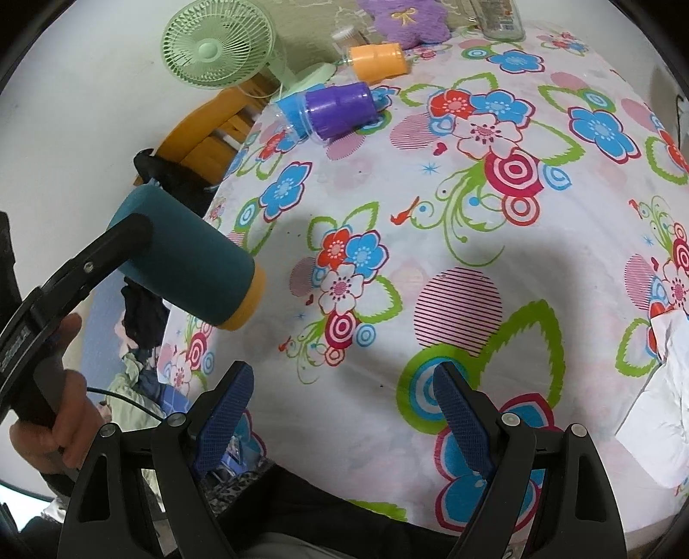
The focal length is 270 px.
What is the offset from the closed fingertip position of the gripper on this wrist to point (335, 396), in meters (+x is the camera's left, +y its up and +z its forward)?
(0.006, -0.037, 0.051)

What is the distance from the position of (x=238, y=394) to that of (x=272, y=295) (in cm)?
15.9

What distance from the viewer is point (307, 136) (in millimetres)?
338

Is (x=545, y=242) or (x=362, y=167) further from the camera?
(x=362, y=167)

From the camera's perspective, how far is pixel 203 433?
2.64 inches

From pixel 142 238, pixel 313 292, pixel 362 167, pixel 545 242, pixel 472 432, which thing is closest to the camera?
pixel 472 432

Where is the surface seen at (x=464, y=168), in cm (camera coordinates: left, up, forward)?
(-10.1, 10.4, 18.5)

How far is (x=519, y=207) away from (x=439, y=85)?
0.215 m

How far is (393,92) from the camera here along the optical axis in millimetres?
274

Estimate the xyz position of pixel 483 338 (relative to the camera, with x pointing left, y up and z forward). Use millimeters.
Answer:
(-85, -27, 141)

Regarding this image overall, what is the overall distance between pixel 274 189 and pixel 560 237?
1.053ft

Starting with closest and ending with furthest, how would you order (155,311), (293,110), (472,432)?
(472,432) < (293,110) < (155,311)

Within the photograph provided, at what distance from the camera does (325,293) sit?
21.6cm

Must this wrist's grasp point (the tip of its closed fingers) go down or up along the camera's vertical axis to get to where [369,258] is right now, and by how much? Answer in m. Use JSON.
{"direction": "up", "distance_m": 0.064}

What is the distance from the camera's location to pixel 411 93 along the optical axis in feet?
0.836

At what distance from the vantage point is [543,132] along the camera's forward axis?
5.91 inches

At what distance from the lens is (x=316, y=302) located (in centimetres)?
21.8

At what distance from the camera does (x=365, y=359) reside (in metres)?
0.178

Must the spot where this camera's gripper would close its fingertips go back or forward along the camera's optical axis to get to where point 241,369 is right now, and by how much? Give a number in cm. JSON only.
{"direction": "back", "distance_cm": 2.3}

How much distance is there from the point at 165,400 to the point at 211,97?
45.82 inches

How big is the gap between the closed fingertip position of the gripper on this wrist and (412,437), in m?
0.069

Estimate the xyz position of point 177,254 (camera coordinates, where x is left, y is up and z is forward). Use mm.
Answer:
(85, 21, 117)

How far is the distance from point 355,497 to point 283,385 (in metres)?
0.108

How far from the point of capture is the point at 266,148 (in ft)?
1.297

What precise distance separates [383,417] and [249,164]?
1.447 ft

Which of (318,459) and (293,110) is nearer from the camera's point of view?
(318,459)

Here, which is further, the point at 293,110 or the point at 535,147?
the point at 293,110
